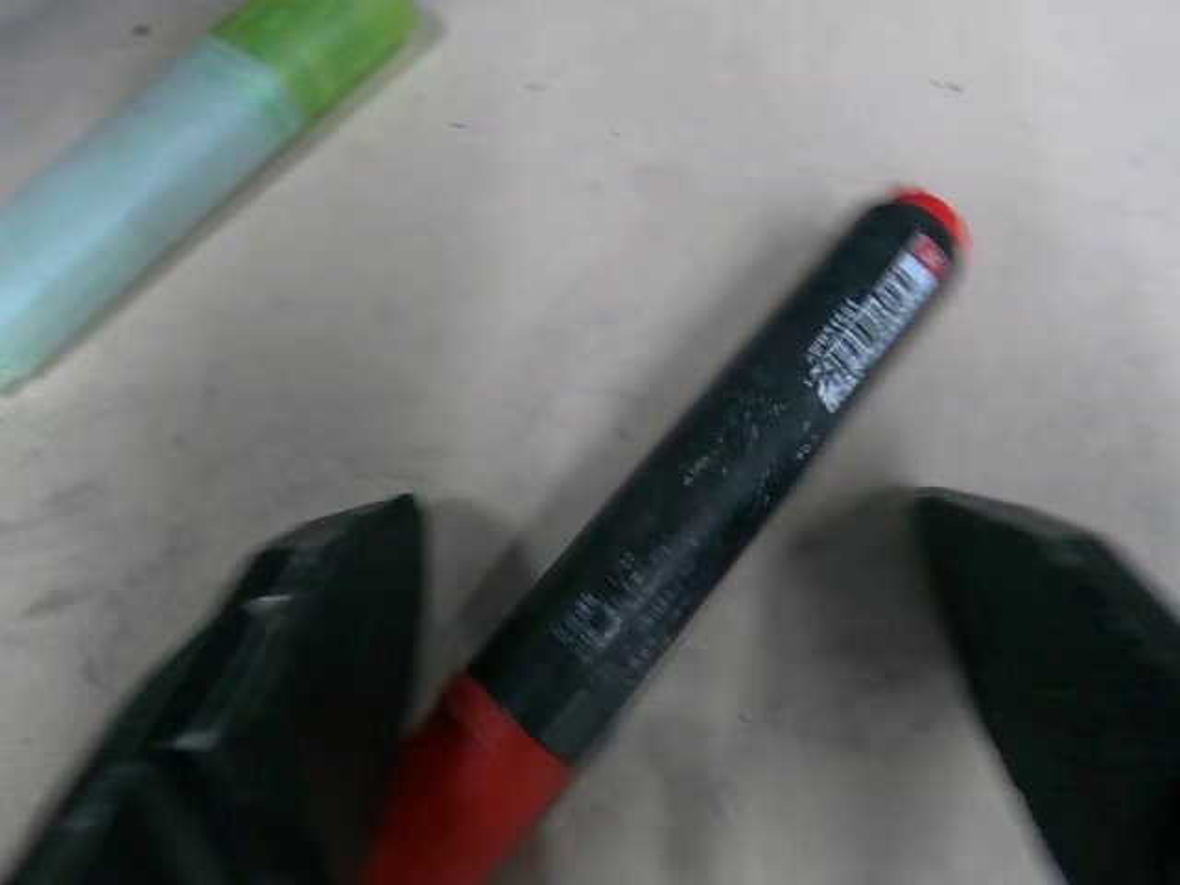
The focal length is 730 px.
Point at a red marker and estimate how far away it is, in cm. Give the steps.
Location: (712, 489)
Edges: (606, 504), (714, 588)
Size in pixels = √((714 - 606)² + (588 - 504)²) = 137 px
Real size ≈ 1.7 cm
Depth = focal length · real size / size in pixels = 730 · 1.7 / 137 = 9.1 cm
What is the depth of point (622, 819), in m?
0.09
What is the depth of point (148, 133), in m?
0.12
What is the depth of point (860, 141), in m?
0.12
